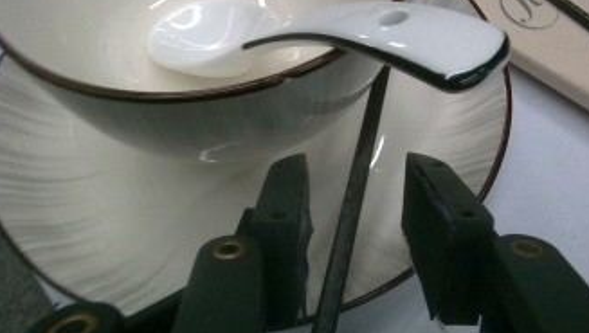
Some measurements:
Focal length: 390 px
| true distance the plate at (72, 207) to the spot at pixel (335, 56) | 106mm |
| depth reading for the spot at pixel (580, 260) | 130mm |
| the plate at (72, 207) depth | 136mm |
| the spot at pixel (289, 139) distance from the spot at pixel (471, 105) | 81mm |
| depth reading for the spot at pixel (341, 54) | 82mm |
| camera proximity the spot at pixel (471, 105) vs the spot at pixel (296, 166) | The spot at pixel (296, 166) |
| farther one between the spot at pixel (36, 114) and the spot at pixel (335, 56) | The spot at pixel (36, 114) |
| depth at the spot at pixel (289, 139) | 92mm |
